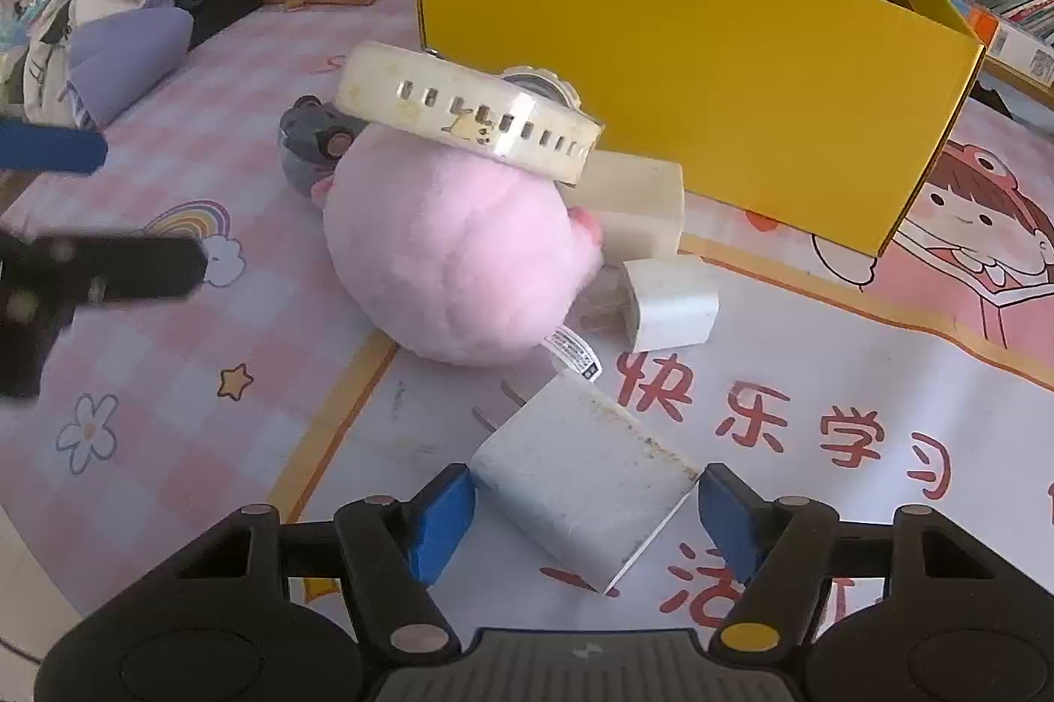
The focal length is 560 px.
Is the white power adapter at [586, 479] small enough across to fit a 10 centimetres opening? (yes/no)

yes

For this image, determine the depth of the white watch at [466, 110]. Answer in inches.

roughly 5.2 inches

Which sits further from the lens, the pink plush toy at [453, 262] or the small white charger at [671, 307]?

the small white charger

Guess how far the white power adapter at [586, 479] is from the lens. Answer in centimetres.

roughly 13.2 centimetres

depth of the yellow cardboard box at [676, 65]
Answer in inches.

roughly 8.1 inches

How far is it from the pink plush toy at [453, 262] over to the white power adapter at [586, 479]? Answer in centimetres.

roughly 6.3 centimetres

